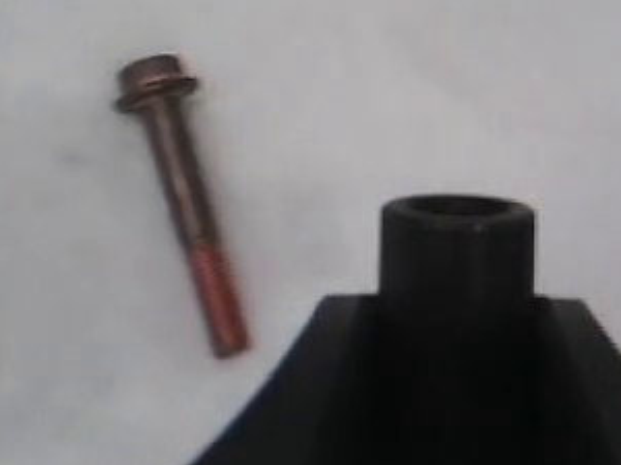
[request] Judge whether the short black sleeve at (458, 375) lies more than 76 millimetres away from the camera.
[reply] Yes.
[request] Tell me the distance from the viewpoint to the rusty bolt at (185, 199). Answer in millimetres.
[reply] About 234 millimetres from the camera.
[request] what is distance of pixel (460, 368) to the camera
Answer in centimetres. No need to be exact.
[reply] I'd say 10 centimetres.
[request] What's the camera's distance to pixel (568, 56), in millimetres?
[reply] Maybe 280 millimetres.
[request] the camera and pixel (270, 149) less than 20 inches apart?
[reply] Yes.
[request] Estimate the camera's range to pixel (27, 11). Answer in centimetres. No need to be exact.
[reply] About 24 centimetres.
